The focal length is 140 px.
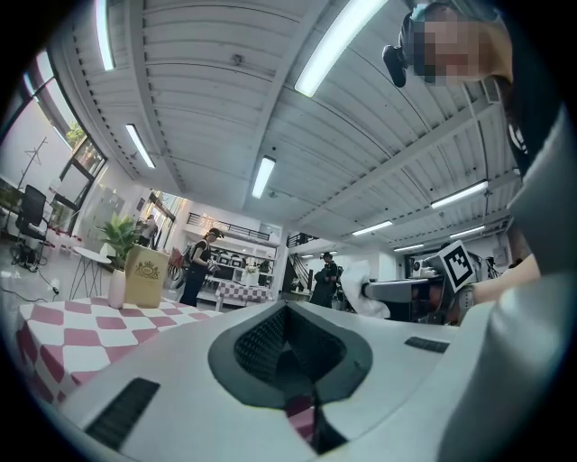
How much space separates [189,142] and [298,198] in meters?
2.66

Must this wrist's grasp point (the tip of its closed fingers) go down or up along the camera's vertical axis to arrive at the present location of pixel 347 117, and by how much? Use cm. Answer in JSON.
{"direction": "up", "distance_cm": 149.5}

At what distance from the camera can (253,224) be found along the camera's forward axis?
6.15m

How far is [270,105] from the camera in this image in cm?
120.6

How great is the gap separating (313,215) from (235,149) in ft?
8.41

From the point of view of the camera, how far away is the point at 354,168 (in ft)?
7.12

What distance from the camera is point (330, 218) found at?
13.432 feet

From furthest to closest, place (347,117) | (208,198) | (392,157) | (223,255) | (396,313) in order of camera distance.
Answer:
(208,198), (223,255), (392,157), (347,117), (396,313)

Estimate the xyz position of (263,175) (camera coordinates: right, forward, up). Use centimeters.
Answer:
(-43.9, 217.6, 91.4)

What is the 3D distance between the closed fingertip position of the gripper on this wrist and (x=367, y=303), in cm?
15.5

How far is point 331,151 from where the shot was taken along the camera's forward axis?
6.374 ft

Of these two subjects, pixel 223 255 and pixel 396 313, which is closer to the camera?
pixel 396 313

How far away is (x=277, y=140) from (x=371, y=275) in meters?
5.58

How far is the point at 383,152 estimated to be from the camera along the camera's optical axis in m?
1.73

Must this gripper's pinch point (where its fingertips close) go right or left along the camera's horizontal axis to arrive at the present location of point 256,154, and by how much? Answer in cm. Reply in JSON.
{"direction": "left", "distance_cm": 53.3}

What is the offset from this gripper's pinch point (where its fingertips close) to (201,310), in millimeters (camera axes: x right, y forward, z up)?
(-428, 414, -333)

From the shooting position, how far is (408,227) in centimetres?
370.4

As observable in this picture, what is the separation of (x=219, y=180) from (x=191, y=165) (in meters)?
0.74

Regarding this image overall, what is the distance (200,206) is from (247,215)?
3.44m

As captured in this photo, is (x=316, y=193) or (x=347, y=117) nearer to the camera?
(x=347, y=117)

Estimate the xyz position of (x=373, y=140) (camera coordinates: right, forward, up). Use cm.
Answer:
(121.4, 157.8, 129.7)

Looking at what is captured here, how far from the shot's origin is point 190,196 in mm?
3551

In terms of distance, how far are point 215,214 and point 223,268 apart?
4234 millimetres

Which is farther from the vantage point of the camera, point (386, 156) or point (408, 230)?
point (408, 230)

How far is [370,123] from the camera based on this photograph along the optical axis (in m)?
1.36

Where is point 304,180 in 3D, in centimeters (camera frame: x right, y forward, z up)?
(30.0, 271.4, 103.2)

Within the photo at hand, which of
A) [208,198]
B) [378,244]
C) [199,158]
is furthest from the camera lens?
[378,244]
